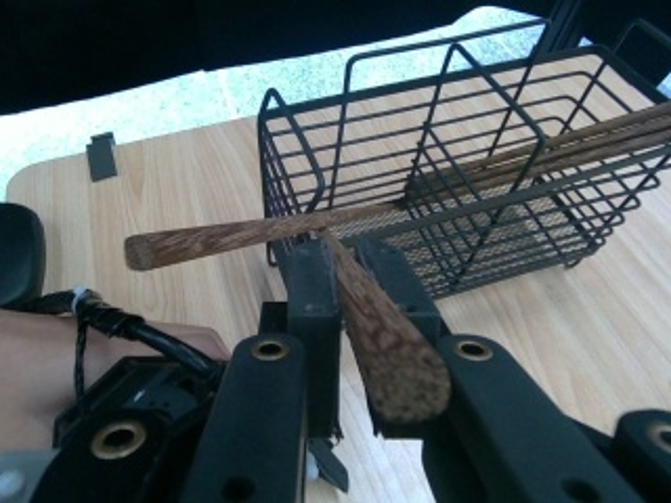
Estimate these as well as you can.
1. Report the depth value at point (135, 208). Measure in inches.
I'd say 13.5 inches.
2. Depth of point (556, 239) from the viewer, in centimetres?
Maybe 33.4 centimetres.
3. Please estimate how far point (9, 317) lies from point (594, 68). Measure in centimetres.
My estimate is 55.7 centimetres.
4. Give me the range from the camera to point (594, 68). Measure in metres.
Estimated at 0.492 metres.
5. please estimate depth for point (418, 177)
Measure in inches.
Approximately 11.9 inches.
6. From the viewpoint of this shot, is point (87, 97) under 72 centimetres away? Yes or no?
No.
